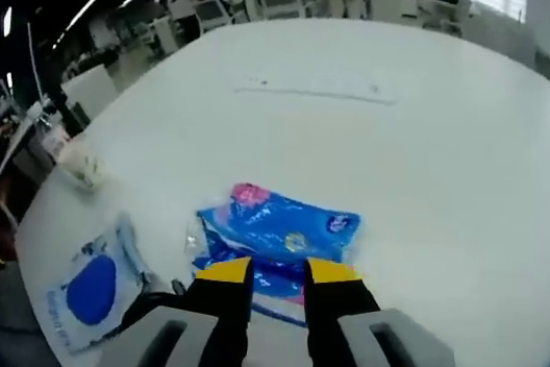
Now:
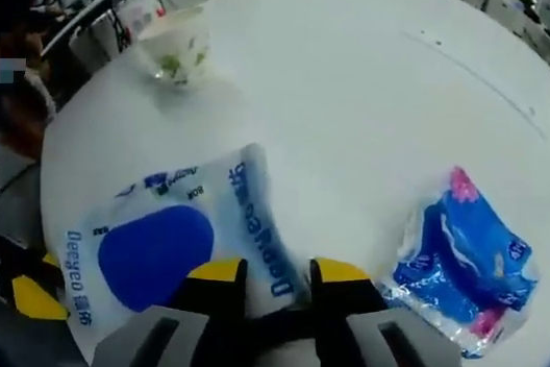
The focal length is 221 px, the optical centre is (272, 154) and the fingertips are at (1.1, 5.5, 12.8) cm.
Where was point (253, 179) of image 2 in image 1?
[123, 232]
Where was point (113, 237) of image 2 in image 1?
[72, 286]
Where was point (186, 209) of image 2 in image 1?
[101, 256]
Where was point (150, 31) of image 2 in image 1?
[63, 156]
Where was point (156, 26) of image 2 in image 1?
[66, 151]
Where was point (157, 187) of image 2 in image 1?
[88, 251]
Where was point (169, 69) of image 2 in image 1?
[80, 179]
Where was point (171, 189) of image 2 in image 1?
[94, 249]
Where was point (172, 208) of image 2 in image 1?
[95, 258]
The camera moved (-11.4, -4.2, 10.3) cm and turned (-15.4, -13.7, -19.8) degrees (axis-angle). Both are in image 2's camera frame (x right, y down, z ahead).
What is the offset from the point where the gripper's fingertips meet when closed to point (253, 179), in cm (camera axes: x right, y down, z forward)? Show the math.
In image 1: (123, 232)
Lens distortion: too large to triangulate
Estimated depth: about 13.7 cm
Right of the camera = (x - centre x) * depth / focal length = (253 - 272) * 13.7 / 221 = -1.2 cm
Down from the camera = (y - centre y) * depth / focal length = (179 - 154) * 13.7 / 221 = 1.5 cm
From the fingertips = (right, down, depth) - fingertips = (-1.2, 1.5, 13.7) - (1.1, 5.5, 12.8) = (-2.3, -4.0, 0.9) cm
Between the fingers? no
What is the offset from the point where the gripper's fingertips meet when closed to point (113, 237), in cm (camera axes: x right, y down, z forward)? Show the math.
In image 1: (72, 286)
Lens distortion: too large to triangulate
Estimated depth: about 14.0 cm
Right of the camera: about -13.3 cm
Down from the camera: about 6.9 cm
From the fingertips = (right, down, depth) - fingertips = (-13.3, 6.9, 14.0) - (1.1, 5.5, 12.8) = (-14.4, 1.4, 1.2) cm
Between the fingers? no
